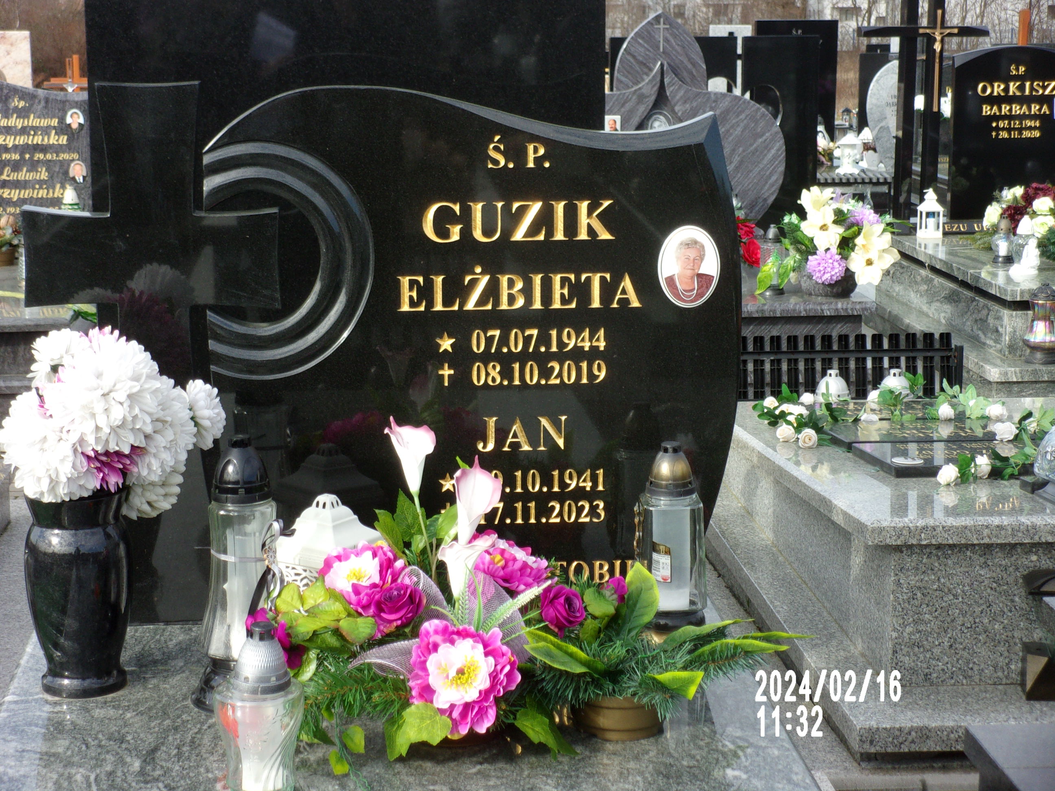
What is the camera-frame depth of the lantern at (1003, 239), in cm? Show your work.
Edges: (1002, 216), (1002, 264)
True size across the view ≈ 18.4 cm
Size in the image = 264 − 216 = 48 px
Focal length ≈ 2380 px
Depth = focal length × true size / size in the image = 2380 × 18.4 / 48 = 912.3 cm
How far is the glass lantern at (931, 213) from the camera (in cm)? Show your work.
Edges: (931, 188), (929, 238)
True size across the view ≈ 21.0 cm
Size in the image = √((931 − 929)² + (238 − 188)²) = 50 px
Depth = focal length × true size / size in the image = 2380 × 21.0 / 50 = 999.6 cm
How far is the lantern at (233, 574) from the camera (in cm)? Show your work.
Edges: (238, 434), (212, 711)
True size across the view ≈ 35.8 cm
Size in the image = √((238 − 212)² + (711 − 434)²) = 278 px
Depth = focal length × true size / size in the image = 2380 × 35.8 / 278 = 306.5 cm
